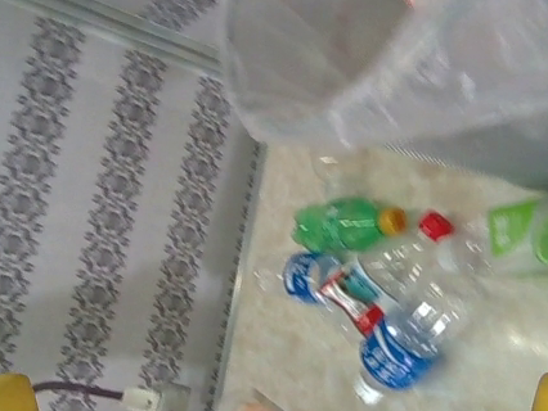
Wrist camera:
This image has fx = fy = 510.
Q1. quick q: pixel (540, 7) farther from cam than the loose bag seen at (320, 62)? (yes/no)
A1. No

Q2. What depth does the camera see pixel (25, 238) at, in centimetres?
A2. 74.5 cm

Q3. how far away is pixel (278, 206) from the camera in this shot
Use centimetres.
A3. 78.8 cm

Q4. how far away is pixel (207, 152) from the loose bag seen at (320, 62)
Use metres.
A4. 0.519 m

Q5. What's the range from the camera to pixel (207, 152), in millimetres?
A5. 899 mm

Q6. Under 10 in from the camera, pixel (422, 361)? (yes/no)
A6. No

